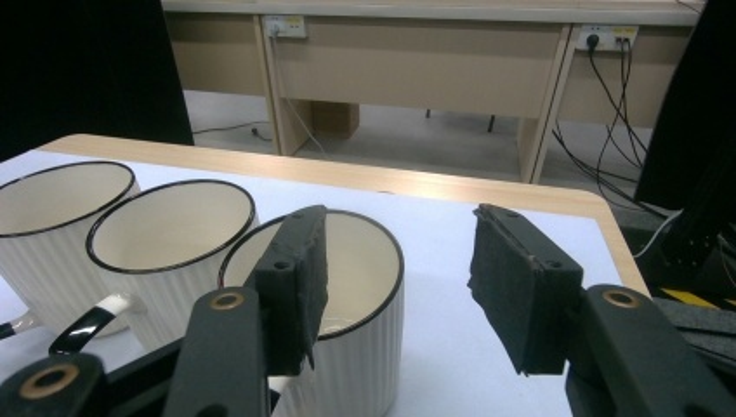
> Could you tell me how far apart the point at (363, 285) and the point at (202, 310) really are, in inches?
6.4 in
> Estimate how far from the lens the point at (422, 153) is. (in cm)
199.6 cm
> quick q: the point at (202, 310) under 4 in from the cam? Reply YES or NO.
YES
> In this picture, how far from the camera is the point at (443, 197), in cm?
43.7 cm
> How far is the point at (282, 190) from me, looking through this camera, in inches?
16.5 in
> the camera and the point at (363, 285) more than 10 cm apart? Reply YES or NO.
YES
